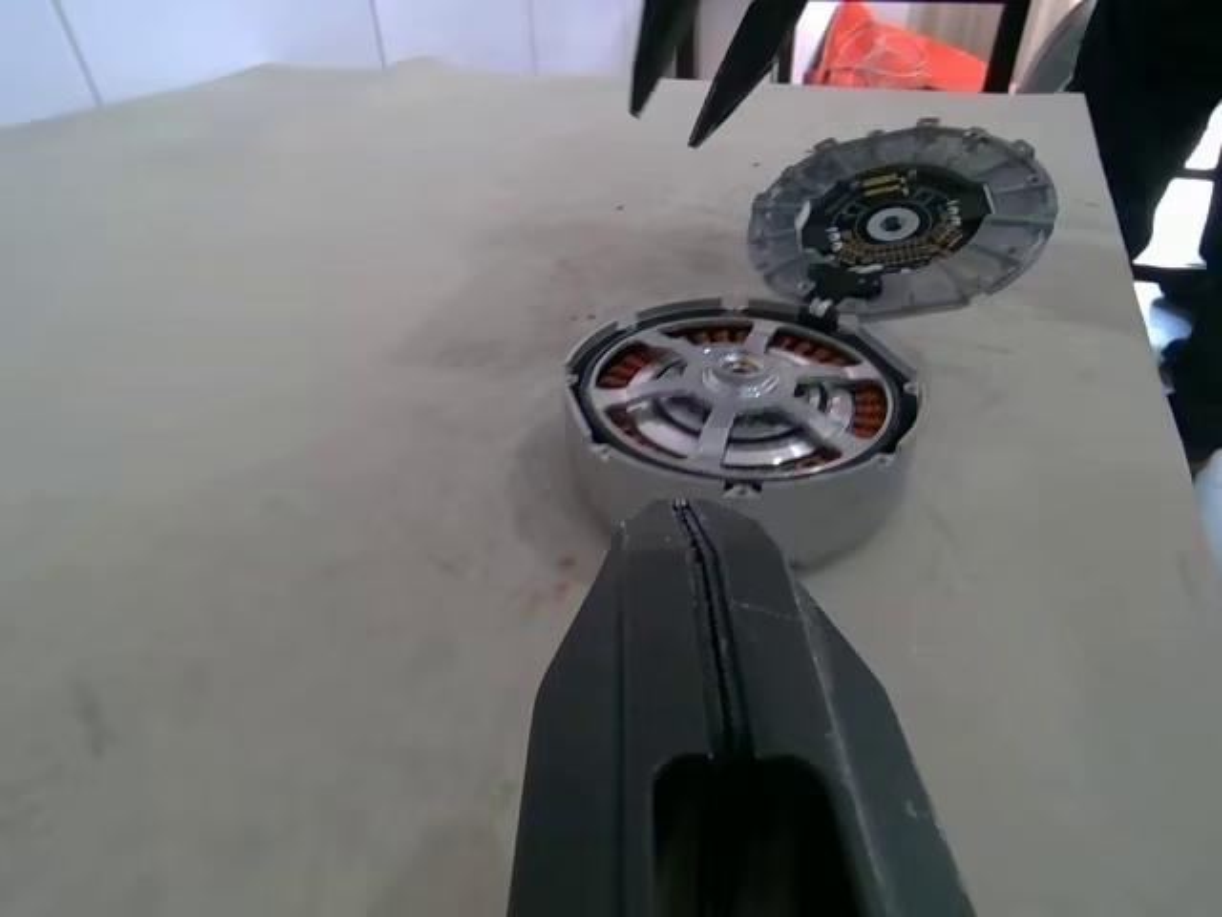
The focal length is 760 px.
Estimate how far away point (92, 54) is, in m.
0.657
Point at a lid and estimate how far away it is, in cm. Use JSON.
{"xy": [923, 218], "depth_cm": 24.9}
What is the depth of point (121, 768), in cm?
15.2
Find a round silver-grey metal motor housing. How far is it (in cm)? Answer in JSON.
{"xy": [760, 409], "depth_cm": 20.0}
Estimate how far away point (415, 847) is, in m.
0.138
